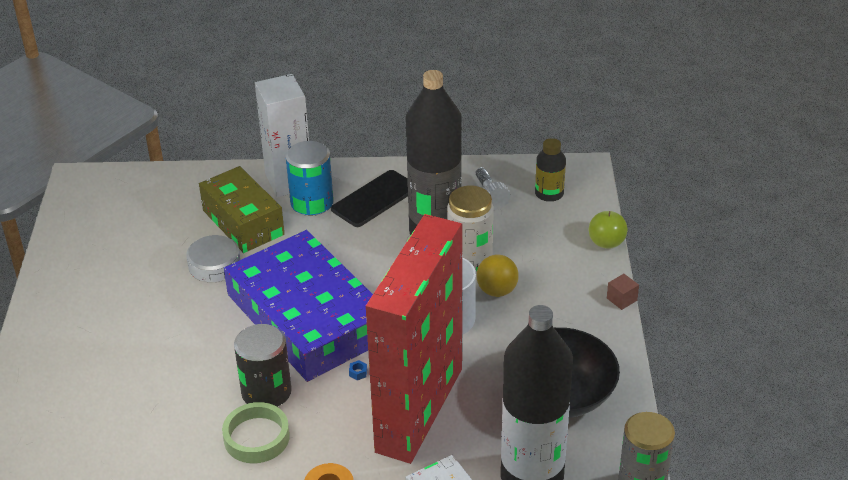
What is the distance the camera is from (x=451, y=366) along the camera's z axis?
2010 mm

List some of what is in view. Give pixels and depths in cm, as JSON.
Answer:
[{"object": "bottle", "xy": [536, 401], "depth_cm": 175.4}, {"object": "box", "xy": [303, 302], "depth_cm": 210.1}]

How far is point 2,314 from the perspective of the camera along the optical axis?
123.16 inches

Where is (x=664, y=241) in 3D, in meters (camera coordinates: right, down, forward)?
(0.571, 0.004, 3.280)

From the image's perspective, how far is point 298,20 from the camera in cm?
405.4

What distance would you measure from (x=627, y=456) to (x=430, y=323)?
31.5 cm

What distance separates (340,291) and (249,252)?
0.236 m

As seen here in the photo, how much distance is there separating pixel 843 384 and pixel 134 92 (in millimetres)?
2020

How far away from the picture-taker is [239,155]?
11.691 ft

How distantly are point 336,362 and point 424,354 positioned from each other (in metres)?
0.248

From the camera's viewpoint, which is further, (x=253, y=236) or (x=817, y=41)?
(x=817, y=41)

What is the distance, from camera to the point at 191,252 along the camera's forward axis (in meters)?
2.230

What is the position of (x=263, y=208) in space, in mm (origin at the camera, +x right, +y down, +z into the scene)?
(-264, -52, 2270)

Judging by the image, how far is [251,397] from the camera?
2.001 metres

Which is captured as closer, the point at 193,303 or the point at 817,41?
the point at 193,303

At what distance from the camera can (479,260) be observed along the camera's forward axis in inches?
87.25

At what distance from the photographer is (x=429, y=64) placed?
3867mm

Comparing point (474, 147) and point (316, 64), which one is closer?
point (474, 147)
